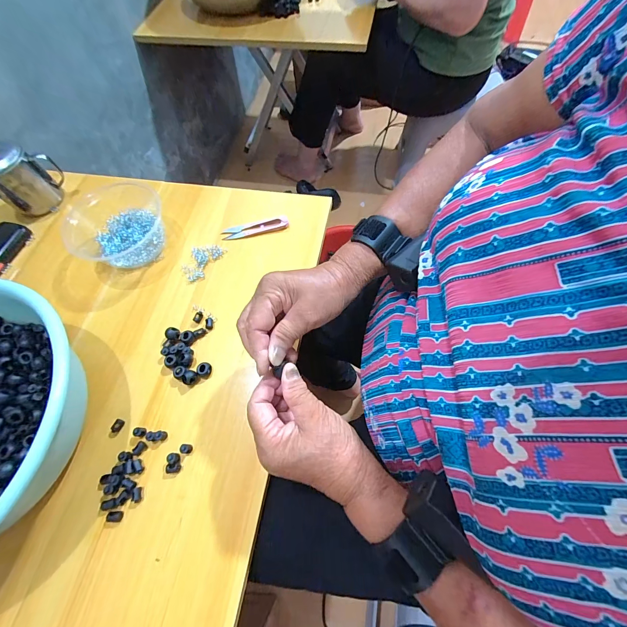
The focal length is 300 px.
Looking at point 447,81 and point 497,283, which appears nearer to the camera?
point 497,283

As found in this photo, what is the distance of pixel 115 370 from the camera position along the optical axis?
1.253 ft

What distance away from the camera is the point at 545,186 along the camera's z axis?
0.163m

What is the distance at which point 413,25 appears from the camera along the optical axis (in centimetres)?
70.7

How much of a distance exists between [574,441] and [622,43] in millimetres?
213

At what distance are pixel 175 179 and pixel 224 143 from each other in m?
0.345

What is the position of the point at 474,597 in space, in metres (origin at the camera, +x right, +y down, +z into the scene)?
(0.102, 0.181, 0.189)

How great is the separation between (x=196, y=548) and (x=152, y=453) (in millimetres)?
107

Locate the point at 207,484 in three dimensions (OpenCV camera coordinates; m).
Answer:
(-0.114, 0.184, 0.322)

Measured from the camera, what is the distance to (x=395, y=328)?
0.921 feet

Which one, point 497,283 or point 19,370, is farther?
point 19,370

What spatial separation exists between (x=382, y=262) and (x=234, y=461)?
0.266 metres

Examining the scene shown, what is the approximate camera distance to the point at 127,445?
339 millimetres

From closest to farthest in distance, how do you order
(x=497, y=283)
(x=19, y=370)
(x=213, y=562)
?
(x=497, y=283) < (x=213, y=562) < (x=19, y=370)

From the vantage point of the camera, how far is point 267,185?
1.223 meters

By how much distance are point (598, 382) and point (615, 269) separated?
2.00 inches

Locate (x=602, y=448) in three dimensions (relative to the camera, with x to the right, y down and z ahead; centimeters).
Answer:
(12.2, 5.7, 12.6)

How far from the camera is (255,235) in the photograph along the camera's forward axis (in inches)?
18.03

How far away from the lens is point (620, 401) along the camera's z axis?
126 mm

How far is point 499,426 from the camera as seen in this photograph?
158 mm

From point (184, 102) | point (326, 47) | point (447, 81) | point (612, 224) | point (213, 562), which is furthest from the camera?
point (184, 102)

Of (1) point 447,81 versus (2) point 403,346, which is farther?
(1) point 447,81

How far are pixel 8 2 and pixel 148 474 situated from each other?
79.9cm
